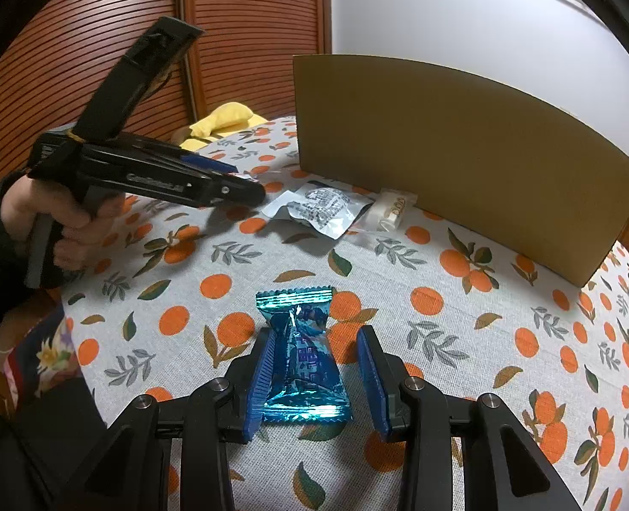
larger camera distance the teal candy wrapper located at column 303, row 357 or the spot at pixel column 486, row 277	The spot at pixel column 486, row 277
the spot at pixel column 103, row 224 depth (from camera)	0.139 metres
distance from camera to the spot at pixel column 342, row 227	0.175 metres
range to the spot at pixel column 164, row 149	0.182 metres
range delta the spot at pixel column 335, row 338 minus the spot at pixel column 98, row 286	-0.027 metres
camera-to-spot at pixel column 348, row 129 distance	0.203 metres
